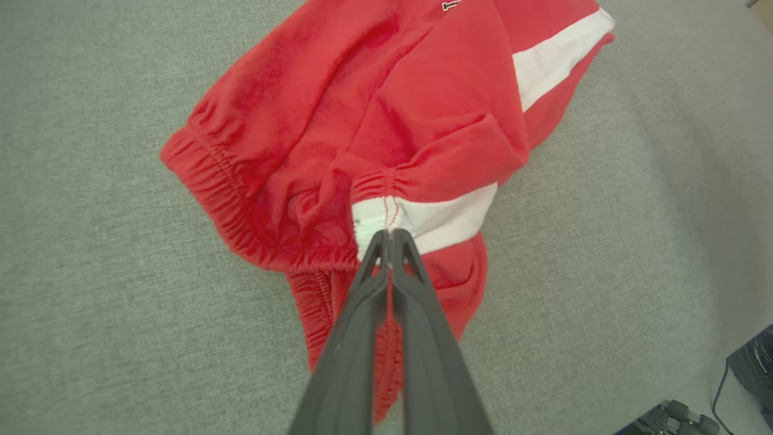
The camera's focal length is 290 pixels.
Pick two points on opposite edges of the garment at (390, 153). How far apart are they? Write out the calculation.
Physical size ≈ 14.0 cm
Endpoints: (227, 71), (490, 203)
Size in the image = √((490 − 227)² + (203 − 71)²) = 294 px
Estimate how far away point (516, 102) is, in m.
0.157
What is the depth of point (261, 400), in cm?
13.3
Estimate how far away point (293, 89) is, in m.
0.154
